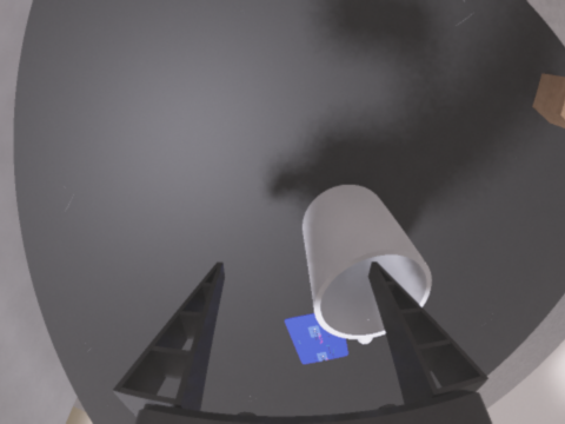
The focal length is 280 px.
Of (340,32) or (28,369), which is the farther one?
(28,369)

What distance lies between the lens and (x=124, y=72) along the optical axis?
0.15 m

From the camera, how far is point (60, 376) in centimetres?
62.1

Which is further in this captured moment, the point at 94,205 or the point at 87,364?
the point at 87,364

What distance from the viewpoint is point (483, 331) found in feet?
0.96

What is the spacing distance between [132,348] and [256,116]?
12.20 inches

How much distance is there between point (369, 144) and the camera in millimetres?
182

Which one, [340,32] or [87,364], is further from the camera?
[87,364]

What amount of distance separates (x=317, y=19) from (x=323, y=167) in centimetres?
10.0

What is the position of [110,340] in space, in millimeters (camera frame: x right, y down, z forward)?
(-219, 165, 283)

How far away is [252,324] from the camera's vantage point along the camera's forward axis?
260 millimetres

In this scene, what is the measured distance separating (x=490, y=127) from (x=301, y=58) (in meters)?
0.16

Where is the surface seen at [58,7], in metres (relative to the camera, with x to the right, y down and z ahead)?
(-0.169, -0.156, 0.122)

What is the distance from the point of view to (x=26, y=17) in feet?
0.72

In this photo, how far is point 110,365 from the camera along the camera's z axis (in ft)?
1.03

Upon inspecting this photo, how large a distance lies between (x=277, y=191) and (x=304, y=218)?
29mm

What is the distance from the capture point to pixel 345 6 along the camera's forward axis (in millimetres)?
140
